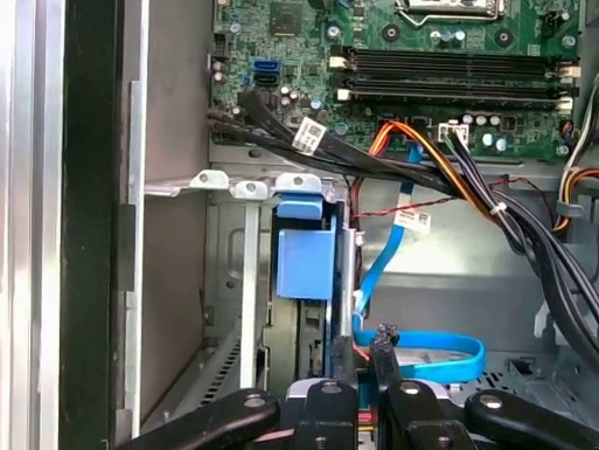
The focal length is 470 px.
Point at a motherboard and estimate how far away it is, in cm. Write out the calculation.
Position in the image: (416, 6)
Opposite edges: (214, 13), (578, 26)
Size in the image = √((578 - 214)² + (26 - 13)²) = 364 px
Physical size ≈ 24.3 cm
Depth = focal length × physical size / size in the image = 470 × 24.3 / 364 = 31.4 cm
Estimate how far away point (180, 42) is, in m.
0.259
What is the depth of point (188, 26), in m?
0.270
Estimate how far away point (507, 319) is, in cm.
33.3
